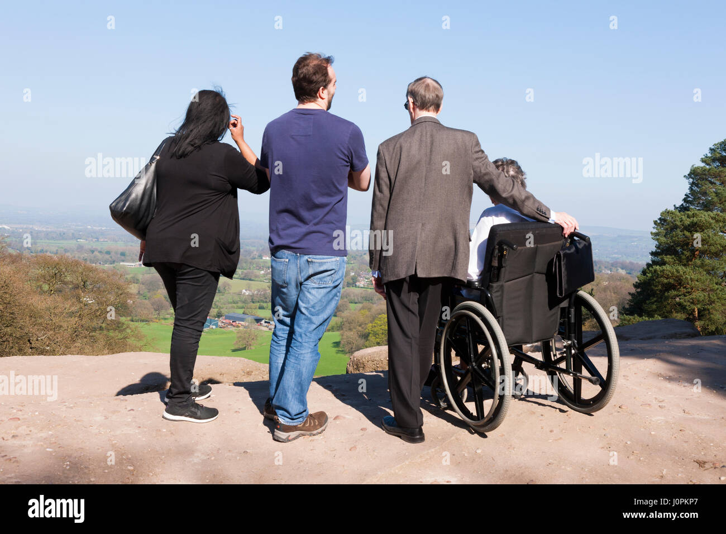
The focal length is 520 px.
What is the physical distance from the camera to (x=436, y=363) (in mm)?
3727

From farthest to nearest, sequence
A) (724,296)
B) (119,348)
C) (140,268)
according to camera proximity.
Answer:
(140,268), (119,348), (724,296)

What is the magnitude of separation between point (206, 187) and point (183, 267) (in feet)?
1.66

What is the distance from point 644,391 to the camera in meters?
4.19

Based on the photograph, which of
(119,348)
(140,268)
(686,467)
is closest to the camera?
(686,467)

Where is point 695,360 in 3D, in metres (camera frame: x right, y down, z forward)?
(3.39, 0.95, 5.34)

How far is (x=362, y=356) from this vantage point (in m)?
8.30

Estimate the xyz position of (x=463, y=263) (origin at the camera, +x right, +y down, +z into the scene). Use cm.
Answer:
(59, -2, 308)

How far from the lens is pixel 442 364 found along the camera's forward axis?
139 inches

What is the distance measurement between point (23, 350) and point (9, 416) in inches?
625

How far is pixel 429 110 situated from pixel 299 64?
2.64 feet

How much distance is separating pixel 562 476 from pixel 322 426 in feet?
4.61

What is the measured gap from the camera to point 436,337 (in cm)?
369

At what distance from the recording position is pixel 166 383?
6.62m

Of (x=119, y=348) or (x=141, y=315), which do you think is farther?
(x=141, y=315)

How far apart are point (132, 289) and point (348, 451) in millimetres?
25550

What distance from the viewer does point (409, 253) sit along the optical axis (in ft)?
10.00

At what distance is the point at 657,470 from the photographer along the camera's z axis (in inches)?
112

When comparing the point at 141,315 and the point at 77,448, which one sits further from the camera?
the point at 141,315

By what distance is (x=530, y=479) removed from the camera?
2705 mm

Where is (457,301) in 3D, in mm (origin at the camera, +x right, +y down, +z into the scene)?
(644, 235, 3580)

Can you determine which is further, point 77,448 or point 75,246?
point 75,246
